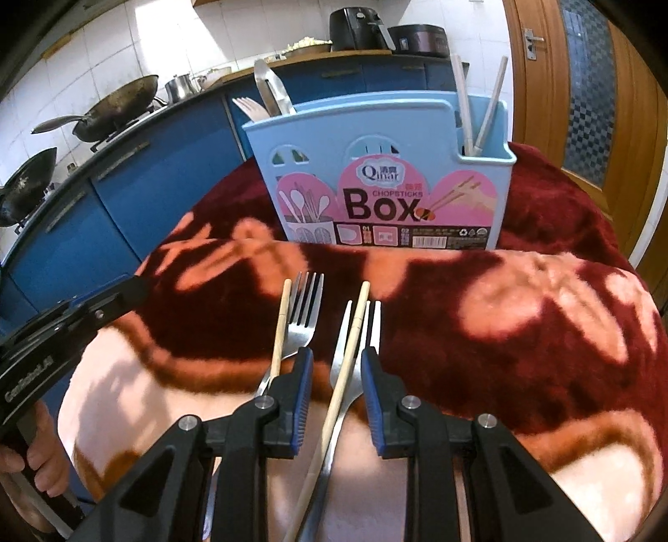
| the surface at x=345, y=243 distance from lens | 20.5 cm |
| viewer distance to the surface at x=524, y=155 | 27.1 cm |
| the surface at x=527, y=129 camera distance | 81.1 cm |
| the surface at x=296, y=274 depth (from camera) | 18.4 cm |
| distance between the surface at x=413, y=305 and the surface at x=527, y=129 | 139.5 cm |
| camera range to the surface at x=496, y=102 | 12.2 cm |
